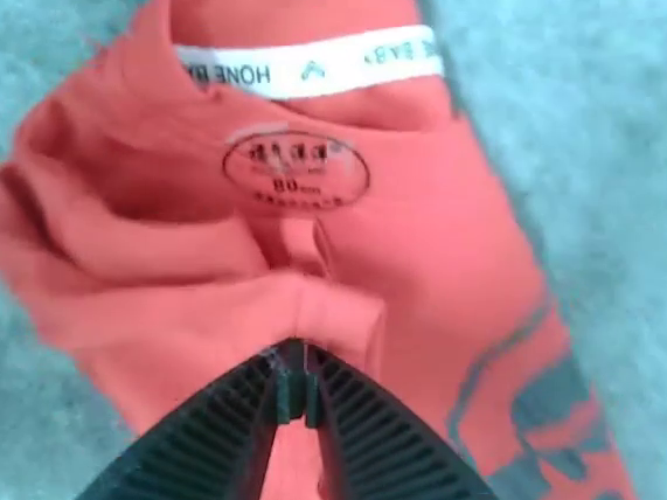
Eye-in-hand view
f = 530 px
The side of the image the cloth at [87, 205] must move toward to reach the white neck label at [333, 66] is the right.
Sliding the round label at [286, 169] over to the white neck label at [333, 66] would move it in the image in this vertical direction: up.
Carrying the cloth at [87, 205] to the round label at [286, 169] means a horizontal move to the right in the frame.
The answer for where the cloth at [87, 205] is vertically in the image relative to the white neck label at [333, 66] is down.
